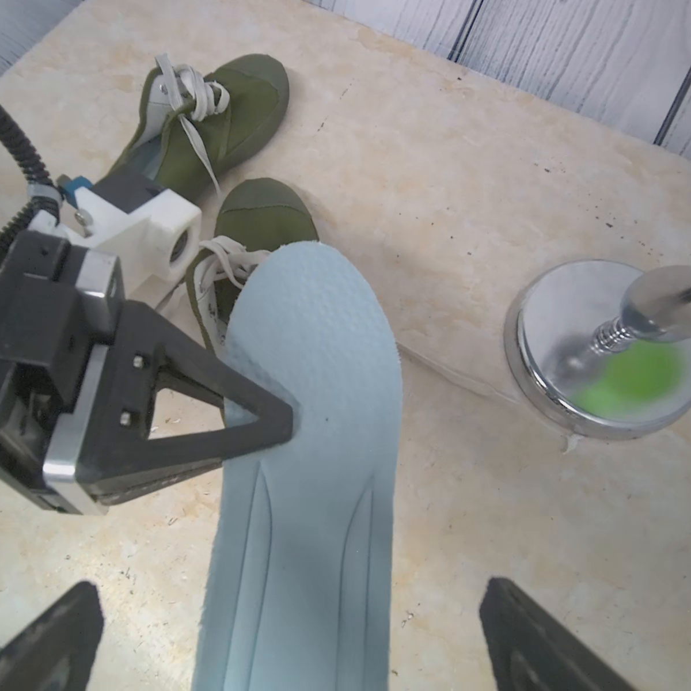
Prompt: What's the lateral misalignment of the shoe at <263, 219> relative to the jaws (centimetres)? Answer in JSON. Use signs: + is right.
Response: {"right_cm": -3.1}

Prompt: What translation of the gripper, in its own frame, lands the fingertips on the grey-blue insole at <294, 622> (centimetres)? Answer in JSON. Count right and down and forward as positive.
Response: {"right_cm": -0.1, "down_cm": 4.5, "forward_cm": 1.9}

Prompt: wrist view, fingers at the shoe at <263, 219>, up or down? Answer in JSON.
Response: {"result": "up"}

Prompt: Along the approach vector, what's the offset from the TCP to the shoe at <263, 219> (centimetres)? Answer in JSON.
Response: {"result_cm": 30.9}

